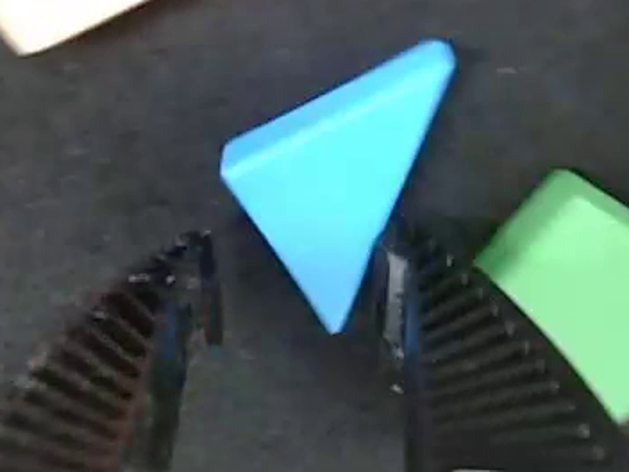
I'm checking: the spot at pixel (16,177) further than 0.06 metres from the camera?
Yes.
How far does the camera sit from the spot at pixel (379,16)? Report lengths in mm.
Close to 105 millimetres.
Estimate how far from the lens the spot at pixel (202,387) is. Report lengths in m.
0.145 metres or so.
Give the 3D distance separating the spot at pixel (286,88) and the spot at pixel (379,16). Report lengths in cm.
My estimate is 1.6 centimetres.
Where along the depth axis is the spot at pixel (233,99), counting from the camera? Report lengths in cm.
Approximately 11.2 centimetres.
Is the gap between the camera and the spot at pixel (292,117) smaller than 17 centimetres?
Yes.
